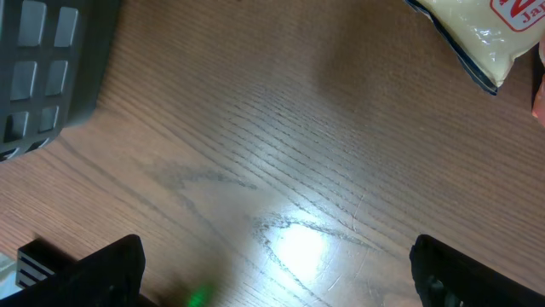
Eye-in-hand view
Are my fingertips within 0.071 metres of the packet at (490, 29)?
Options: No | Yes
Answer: No
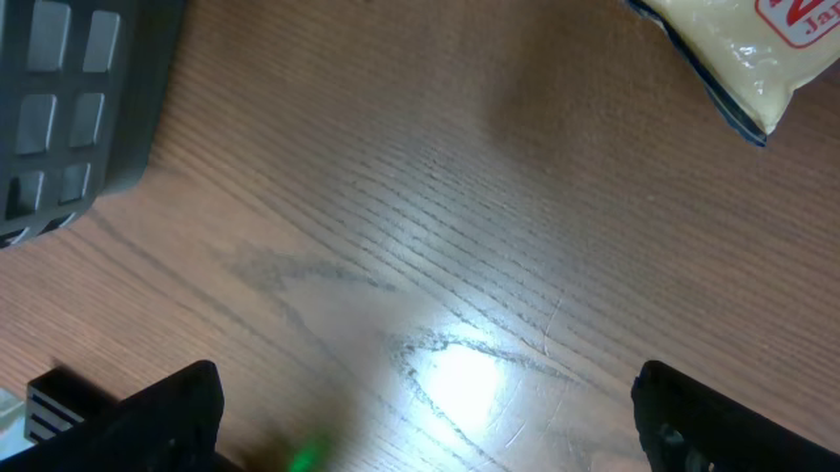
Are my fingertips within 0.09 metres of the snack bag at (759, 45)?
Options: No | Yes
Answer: No
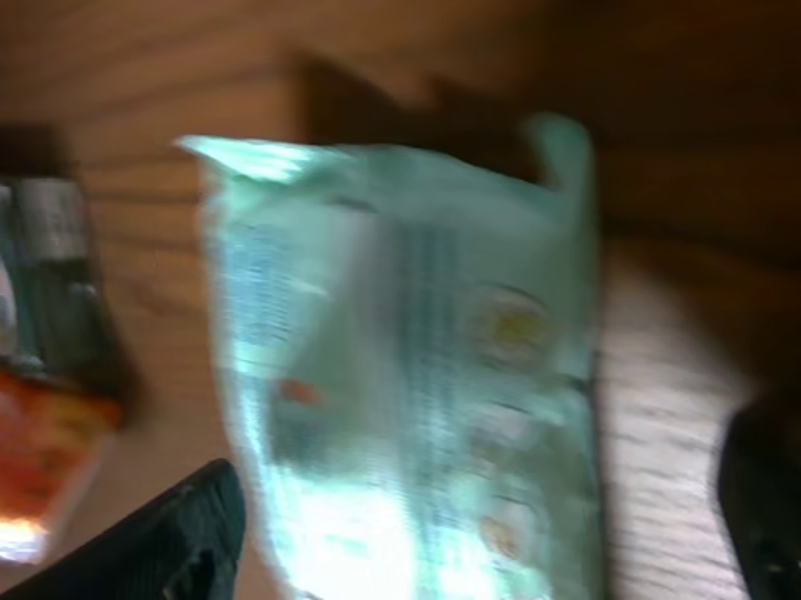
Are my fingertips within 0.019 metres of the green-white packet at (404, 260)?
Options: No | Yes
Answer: No
